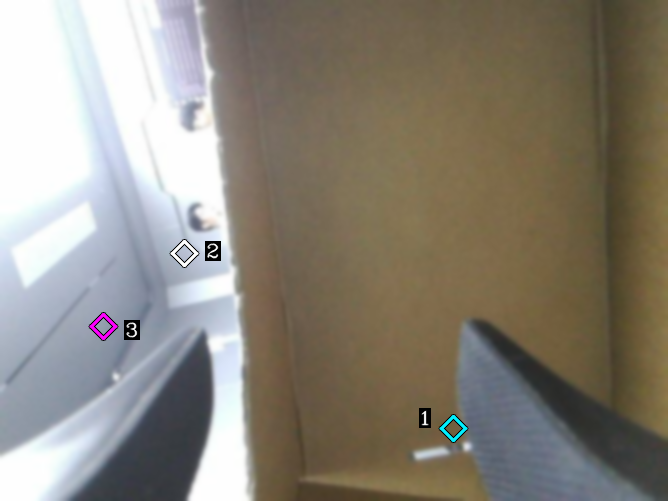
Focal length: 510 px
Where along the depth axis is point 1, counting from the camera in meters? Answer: approximately 0.24 metres
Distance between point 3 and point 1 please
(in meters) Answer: approximately 4.71 metres
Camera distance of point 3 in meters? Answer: approximately 4.44 metres
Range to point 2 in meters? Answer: approximately 5.91 metres
